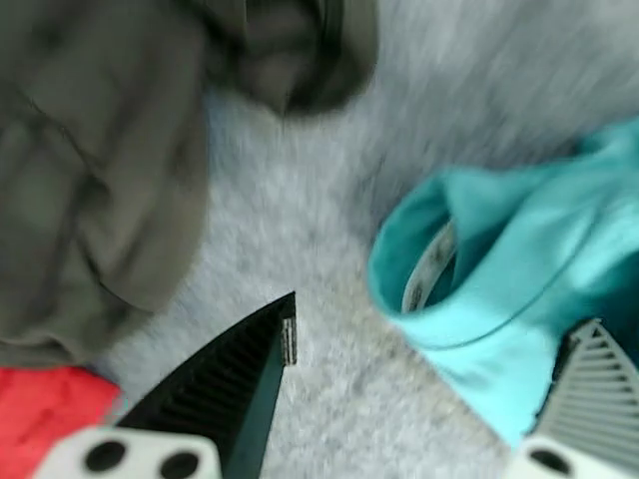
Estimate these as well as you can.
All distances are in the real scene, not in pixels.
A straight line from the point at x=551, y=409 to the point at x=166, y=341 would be 13.6 centimetres long.
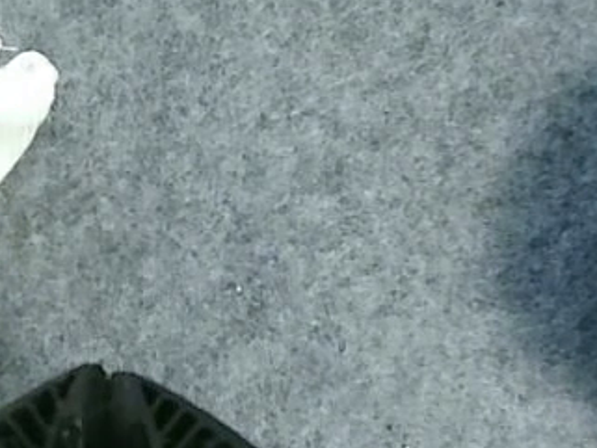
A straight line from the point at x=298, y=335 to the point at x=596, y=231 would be 6.4 centimetres long.
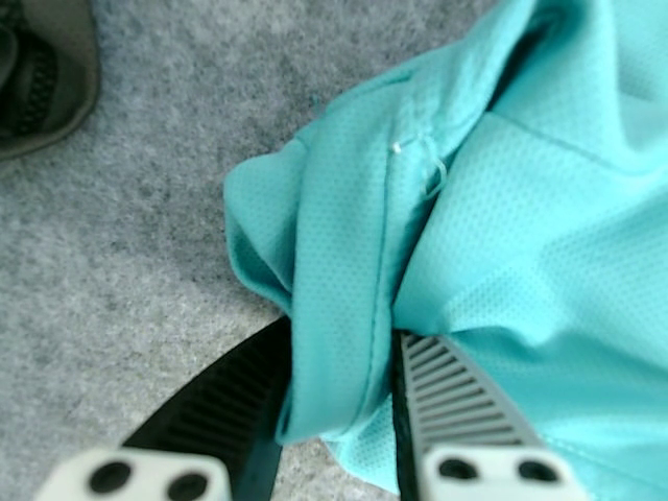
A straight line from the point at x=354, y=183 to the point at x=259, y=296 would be 4.1 centimetres long.
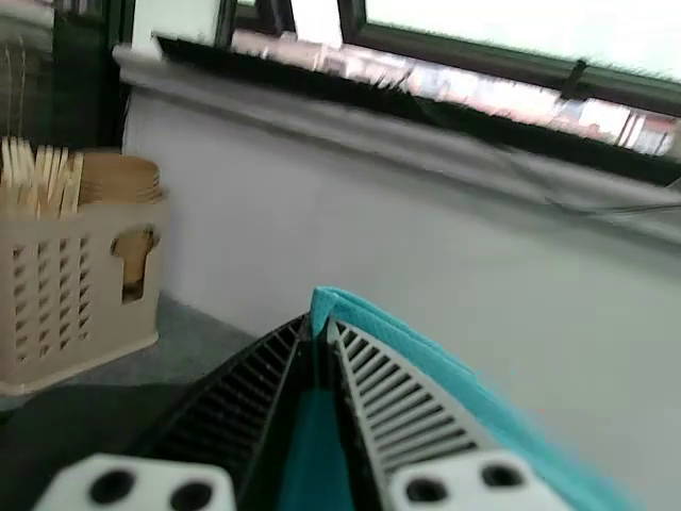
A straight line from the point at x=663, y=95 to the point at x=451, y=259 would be 22.6 centimetres long.
